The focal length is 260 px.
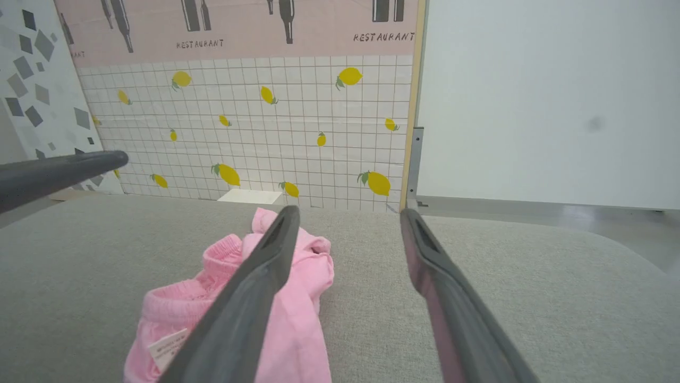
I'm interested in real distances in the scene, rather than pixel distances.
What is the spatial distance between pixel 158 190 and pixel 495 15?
1.46 metres

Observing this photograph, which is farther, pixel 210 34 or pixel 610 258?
pixel 210 34

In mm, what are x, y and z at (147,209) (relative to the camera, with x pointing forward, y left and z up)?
(466, 348, -35)

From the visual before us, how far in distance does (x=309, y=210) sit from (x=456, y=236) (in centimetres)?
23.6

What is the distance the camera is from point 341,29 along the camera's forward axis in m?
0.76

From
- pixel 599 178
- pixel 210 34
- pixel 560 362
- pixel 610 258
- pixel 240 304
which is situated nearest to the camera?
pixel 240 304

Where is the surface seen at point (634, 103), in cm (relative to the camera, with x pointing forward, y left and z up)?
(83.2, -99.2, 29.4)

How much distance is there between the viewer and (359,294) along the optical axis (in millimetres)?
273

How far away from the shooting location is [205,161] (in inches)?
40.71

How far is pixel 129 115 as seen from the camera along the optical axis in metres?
1.00

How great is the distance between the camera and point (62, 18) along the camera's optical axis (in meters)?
0.87

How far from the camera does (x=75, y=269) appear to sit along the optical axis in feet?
1.03

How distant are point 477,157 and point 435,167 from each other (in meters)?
0.16

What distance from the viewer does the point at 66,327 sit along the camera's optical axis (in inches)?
9.41

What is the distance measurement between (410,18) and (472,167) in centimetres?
59.3

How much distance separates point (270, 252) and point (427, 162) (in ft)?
3.44

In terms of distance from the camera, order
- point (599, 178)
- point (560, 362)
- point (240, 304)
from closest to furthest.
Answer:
point (240, 304), point (560, 362), point (599, 178)

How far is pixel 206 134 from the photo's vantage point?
3.222 feet

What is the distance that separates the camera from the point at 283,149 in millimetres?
952

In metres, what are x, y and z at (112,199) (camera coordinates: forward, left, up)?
(0.521, 0.464, -0.017)

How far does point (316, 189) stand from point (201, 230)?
620 mm

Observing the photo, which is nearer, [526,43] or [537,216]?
[526,43]

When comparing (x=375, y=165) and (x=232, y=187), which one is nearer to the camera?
(x=375, y=165)
